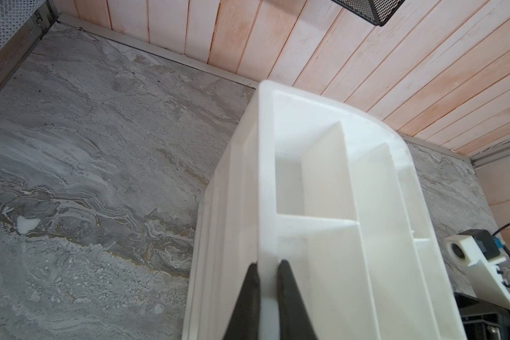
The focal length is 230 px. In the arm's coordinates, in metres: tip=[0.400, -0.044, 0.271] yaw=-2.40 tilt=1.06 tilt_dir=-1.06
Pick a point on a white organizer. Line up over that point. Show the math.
White organizer: at (347, 220)
Where the gripper would land: (197, 284)
Error right in the picture ≈ 0.066 m
Error up in the picture ≈ 0.030 m
Picture right, in the arm's axes = (cos(yaw), sin(yaw)) = (cos(-2.40), sin(-2.40)) = (-0.737, -0.675)
Picture up, in the arm's axes = (-sin(yaw), cos(yaw)) = (0.675, -0.737)
Move = error right × picture right + error up × picture up = 0.066 × (-0.737, -0.675) + 0.030 × (0.675, -0.737) = (-0.028, -0.067) m
Target = tip + move = (0.400, -0.044) + (-0.028, -0.067) = (0.372, -0.111) m
Distance to move = √((-0.028)² + (-0.067)²) = 0.073 m
Lined up before the move (within 0.02 m)? 0.073 ≥ 0.02, so no
